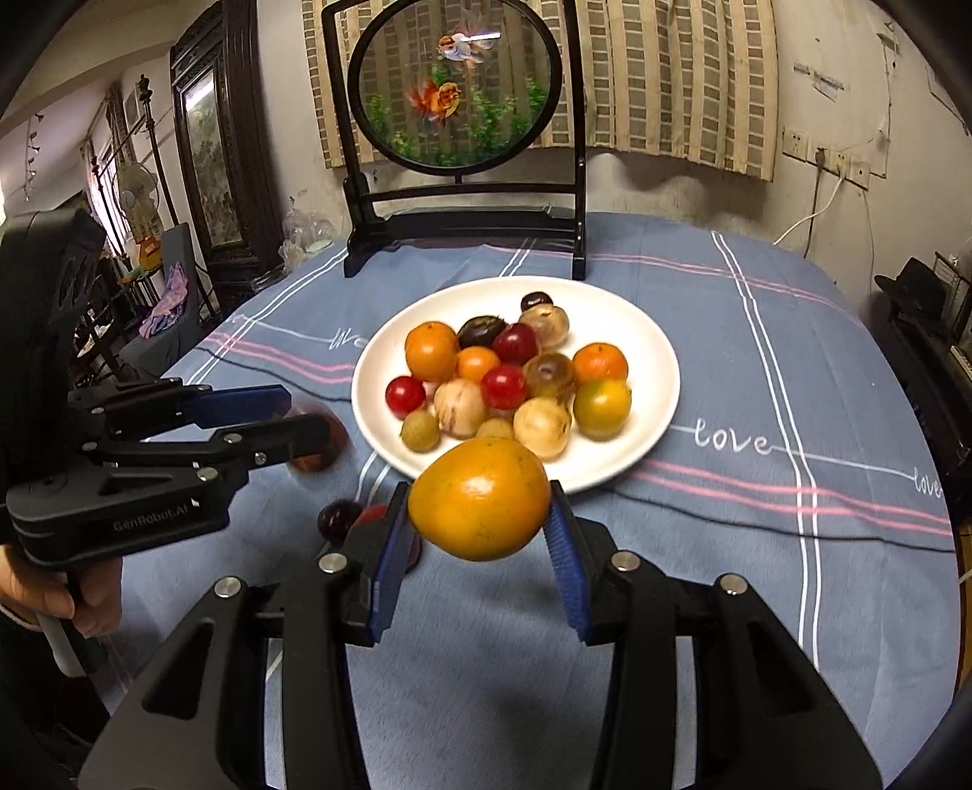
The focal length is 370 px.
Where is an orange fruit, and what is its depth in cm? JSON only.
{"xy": [480, 500], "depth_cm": 9.4}
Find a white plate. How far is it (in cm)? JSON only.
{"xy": [602, 316], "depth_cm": 33.1}
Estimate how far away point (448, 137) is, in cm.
42.2
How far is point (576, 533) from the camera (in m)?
0.09
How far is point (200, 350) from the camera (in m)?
0.39
